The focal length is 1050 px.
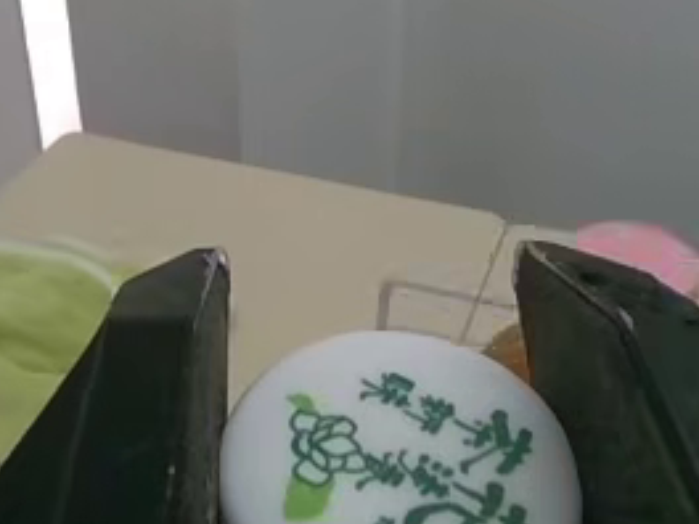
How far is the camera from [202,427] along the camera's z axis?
0.075 metres

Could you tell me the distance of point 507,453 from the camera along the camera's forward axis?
8.3cm

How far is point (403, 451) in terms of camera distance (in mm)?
82

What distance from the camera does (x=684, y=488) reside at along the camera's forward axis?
68mm

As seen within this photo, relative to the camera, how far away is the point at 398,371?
0.290 feet

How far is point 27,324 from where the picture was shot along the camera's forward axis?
1.877 feet

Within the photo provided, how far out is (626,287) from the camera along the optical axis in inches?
3.42

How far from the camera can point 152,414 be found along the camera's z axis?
7.0cm

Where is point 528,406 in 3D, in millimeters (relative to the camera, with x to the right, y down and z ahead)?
(14, 12, 87)

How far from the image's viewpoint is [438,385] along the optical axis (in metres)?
0.087
